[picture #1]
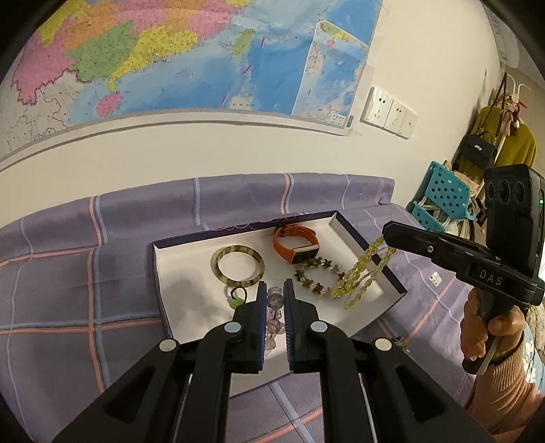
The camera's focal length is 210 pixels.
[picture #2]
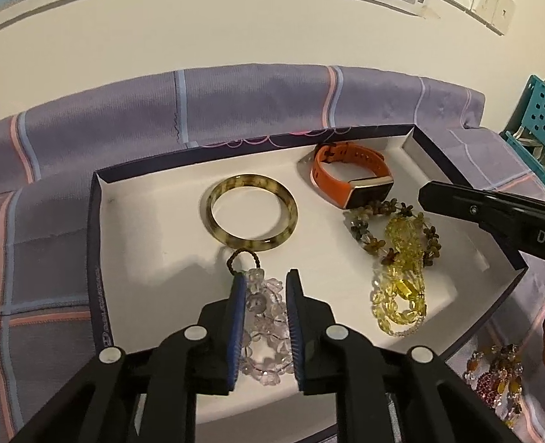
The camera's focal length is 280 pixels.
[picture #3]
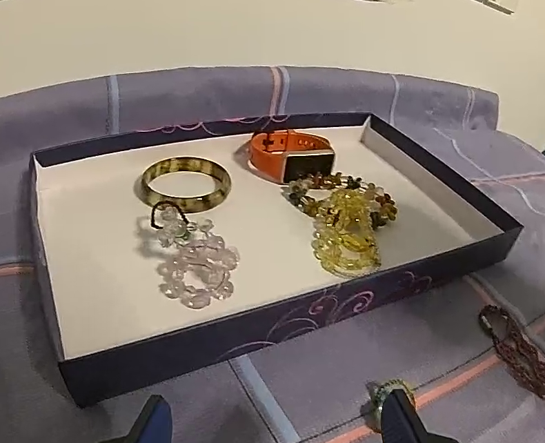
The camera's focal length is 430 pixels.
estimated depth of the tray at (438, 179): 334 mm.
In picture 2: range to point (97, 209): 151 mm.
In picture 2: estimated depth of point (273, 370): 132 mm.
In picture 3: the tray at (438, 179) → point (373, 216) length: 93 mm.
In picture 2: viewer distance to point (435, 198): 154 mm.
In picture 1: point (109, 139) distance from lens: 195 mm.
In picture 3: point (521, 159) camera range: 472 mm.
